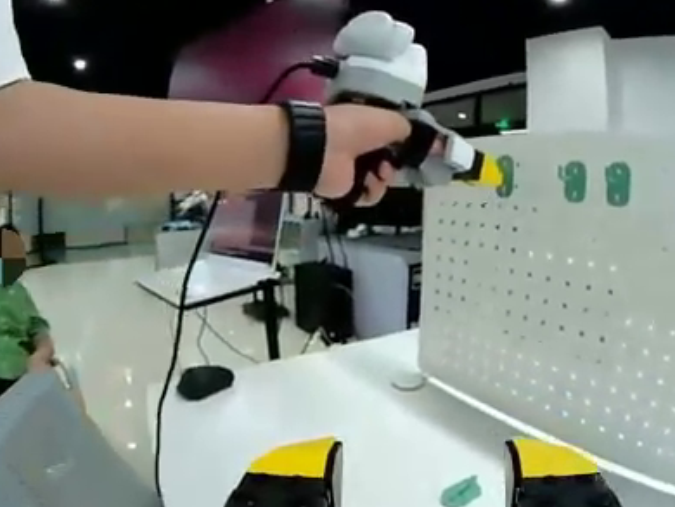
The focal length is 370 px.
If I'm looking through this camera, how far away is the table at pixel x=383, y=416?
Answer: It's 0.460 m away.
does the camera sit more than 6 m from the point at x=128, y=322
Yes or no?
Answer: no
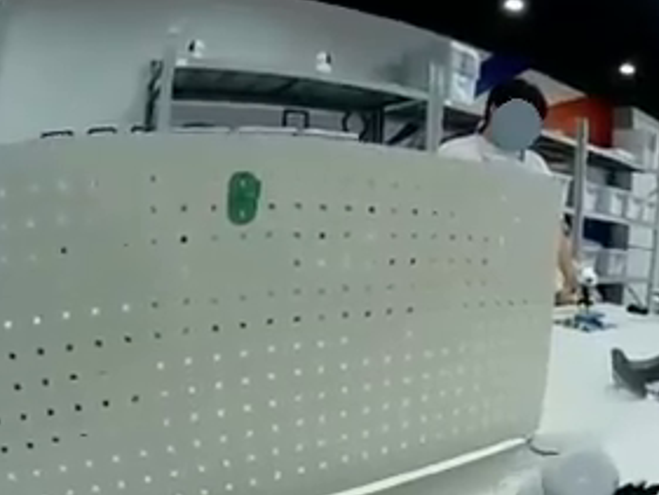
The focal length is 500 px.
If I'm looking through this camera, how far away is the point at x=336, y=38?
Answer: It's 3.183 m away.
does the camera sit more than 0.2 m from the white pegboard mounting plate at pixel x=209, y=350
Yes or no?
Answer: yes
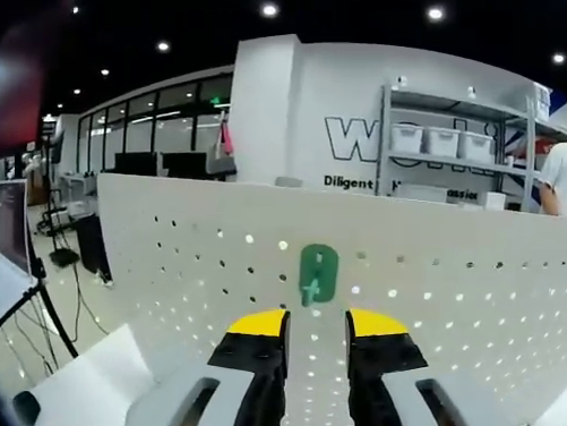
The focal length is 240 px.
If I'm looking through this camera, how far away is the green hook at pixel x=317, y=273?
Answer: It's 0.158 m away.
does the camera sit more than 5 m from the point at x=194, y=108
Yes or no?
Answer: no
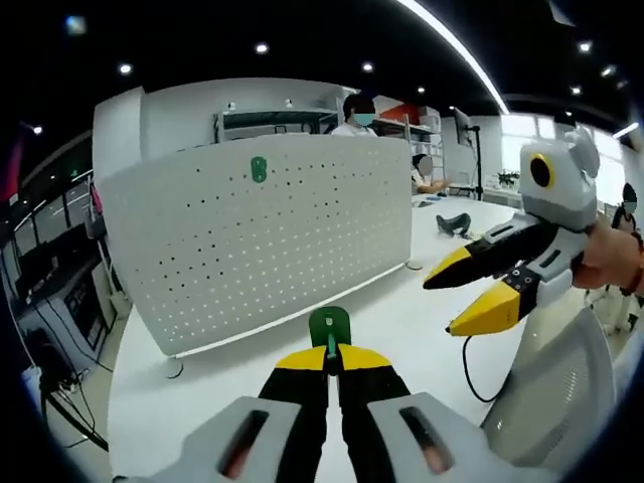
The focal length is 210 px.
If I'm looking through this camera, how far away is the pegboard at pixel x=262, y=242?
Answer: It's 0.374 m away.
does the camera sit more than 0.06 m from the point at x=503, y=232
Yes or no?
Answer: yes
